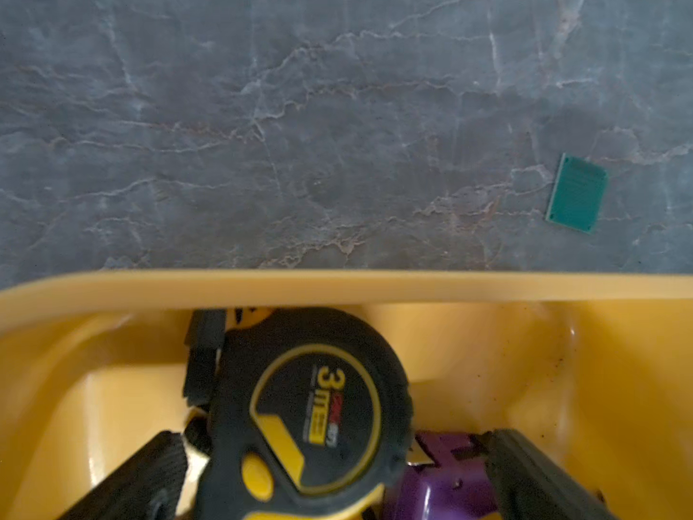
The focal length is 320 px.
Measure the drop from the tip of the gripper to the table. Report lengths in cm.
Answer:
4.0 cm
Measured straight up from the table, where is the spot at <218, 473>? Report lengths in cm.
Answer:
3.5 cm
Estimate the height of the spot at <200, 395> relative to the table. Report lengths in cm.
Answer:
2.5 cm
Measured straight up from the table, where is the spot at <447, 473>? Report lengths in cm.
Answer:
2.6 cm
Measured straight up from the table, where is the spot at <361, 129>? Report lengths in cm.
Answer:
0.0 cm
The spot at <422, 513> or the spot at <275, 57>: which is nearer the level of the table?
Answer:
The spot at <275, 57>
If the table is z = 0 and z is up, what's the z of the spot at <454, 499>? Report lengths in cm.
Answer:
2.9 cm
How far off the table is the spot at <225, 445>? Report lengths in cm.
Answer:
3.4 cm
